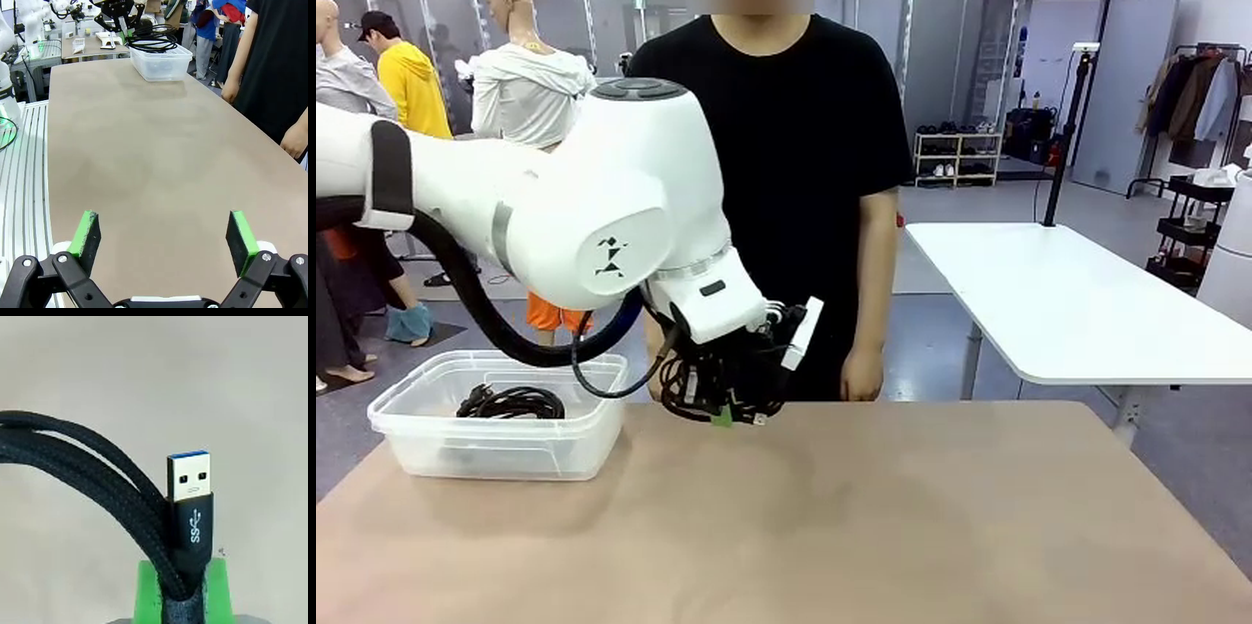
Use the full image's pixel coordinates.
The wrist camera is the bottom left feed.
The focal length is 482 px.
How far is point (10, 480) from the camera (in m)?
0.421
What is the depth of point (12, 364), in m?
0.377
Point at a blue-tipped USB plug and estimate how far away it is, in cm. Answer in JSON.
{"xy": [190, 494], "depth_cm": 13.0}
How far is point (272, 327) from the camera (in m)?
0.310
